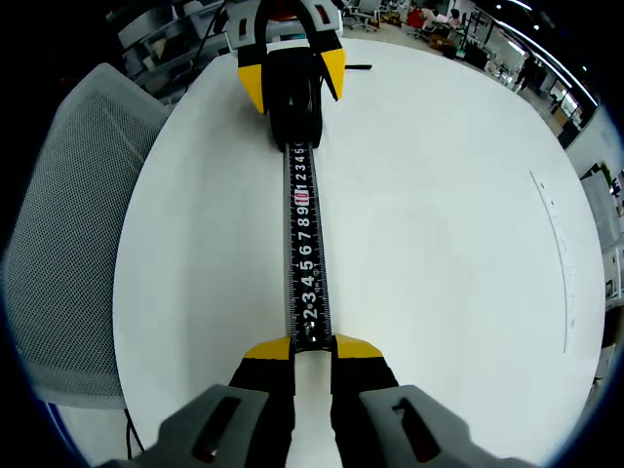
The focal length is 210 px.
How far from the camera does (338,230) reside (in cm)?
15.0

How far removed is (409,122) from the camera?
7.62 inches

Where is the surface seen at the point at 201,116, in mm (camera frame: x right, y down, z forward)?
(-154, -169, 210)

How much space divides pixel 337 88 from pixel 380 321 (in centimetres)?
18.8

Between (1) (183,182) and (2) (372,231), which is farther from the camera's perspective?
(1) (183,182)

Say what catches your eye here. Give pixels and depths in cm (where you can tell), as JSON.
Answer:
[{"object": "grey mesh chair", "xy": [73, 215]}, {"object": "blade", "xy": [302, 250], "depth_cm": 13.0}, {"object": "case", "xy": [292, 97], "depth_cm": 13.1}]

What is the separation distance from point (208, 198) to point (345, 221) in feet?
0.396

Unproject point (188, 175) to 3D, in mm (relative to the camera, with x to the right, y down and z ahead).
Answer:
(-129, -67, 174)

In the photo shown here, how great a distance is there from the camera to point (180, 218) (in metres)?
0.158

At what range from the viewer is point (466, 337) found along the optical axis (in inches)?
4.66

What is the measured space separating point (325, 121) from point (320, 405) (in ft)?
0.831

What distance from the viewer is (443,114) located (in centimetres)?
20.5

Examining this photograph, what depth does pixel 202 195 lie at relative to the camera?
165 millimetres

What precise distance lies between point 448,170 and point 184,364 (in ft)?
0.974

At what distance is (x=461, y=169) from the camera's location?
171 mm

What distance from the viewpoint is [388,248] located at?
0.145 metres

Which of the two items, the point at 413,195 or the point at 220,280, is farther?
the point at 413,195
